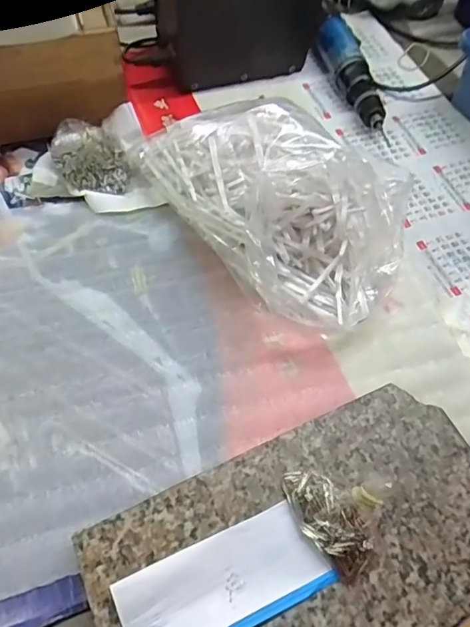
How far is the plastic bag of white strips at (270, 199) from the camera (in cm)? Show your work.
Opposite edges: (136, 148), (385, 296)
Actual size across the line of sight ≈ 23.7 cm
Size in pixels = √((385 − 136)² + (296 − 148)²) = 290 px
Focal length ≈ 480 px
Depth = focal length × actual size / size in pixels = 480 × 23.7 / 290 = 39.2 cm
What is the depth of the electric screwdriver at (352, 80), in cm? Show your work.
Opposite edges: (325, 18), (389, 146)
Actual size across the line of sight ≈ 15.9 cm
Size in pixels = √((389 − 325)² + (146 − 18)²) = 143 px
Depth = focal length × actual size / size in pixels = 480 × 15.9 / 143 = 53.4 cm
